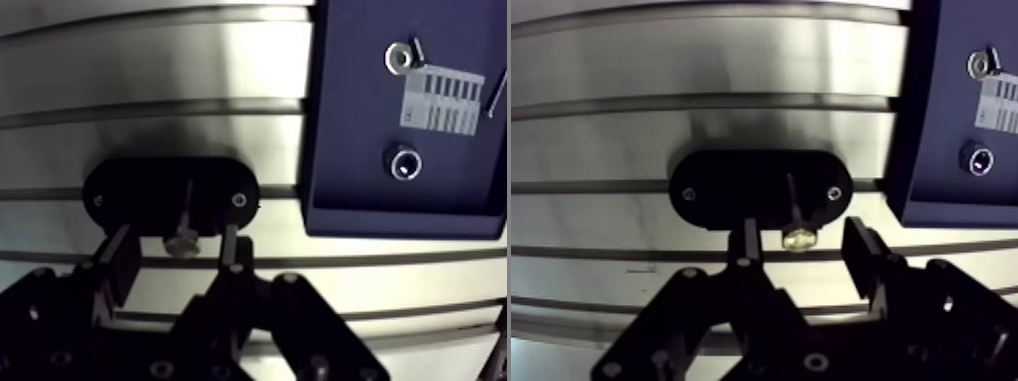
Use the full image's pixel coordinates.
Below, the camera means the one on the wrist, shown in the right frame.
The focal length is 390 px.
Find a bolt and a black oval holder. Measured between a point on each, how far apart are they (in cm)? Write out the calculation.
Bolt: pixel (797, 237), depth: about 17.9 cm
Black oval holder: pixel (722, 188), depth: about 21.3 cm
Gap across the image: about 4.3 cm
Depth gap = 21.3 - 17.9 = 3.4 cm
Distance = sqrt(gap across the image^2 + depth gap^2) = sqrt(4.3^2 + 3.4^2) = 5.5 cm
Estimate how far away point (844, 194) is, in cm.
21.6
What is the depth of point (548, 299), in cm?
27.3
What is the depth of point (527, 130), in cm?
21.0
